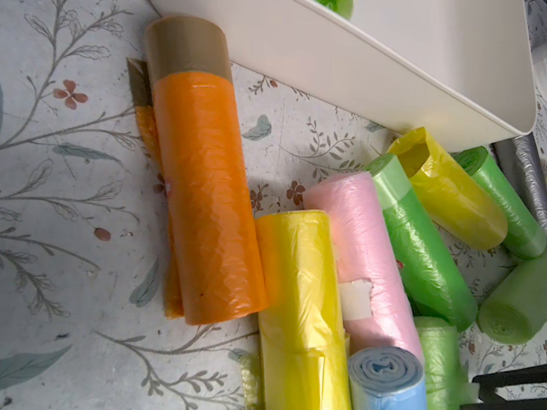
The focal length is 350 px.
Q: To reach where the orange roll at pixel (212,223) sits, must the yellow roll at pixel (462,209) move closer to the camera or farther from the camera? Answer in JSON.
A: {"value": "closer"}
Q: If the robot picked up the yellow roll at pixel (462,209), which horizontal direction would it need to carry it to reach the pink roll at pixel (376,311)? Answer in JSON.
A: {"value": "left"}
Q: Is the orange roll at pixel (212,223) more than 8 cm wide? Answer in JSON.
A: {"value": false}
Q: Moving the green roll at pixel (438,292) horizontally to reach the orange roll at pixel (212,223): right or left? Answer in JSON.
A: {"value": "left"}
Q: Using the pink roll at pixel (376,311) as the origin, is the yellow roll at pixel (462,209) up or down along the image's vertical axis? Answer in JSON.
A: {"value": "up"}
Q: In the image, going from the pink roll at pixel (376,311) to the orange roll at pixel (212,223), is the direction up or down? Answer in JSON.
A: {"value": "up"}
